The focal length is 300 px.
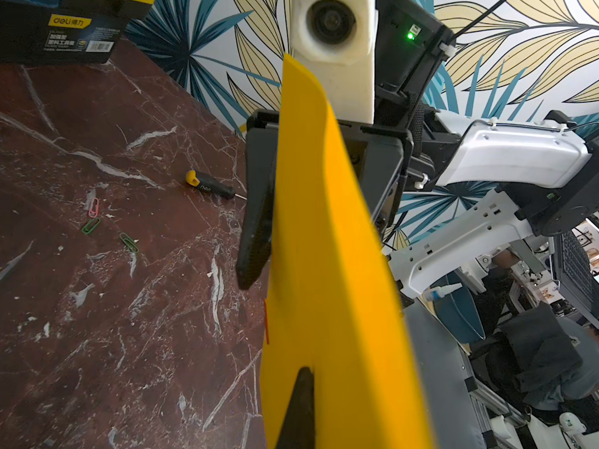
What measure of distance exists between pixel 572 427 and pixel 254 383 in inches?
38.09

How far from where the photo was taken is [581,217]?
37.9 cm

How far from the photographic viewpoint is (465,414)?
0.710m

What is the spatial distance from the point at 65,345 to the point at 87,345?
1.6 centimetres

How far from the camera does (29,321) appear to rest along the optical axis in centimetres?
27.8

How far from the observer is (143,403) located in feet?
0.298

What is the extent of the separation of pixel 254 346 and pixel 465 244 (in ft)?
1.059

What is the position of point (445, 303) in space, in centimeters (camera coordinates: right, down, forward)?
(43.2, 21.6, 88.9)

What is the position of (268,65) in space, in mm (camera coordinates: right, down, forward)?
(-64, -319, 633)

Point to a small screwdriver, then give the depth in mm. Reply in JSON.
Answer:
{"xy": [211, 184], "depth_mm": 507}

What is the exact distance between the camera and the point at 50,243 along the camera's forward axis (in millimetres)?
319

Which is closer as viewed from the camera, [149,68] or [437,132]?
[437,132]

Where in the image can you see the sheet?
[330, 263]

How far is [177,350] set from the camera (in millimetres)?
352

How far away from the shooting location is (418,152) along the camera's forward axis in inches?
10.22

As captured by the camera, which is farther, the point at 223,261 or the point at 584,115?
the point at 584,115

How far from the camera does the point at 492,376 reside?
234.0 centimetres

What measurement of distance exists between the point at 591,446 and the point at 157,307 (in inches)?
42.94

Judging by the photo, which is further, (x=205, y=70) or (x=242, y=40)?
(x=205, y=70)
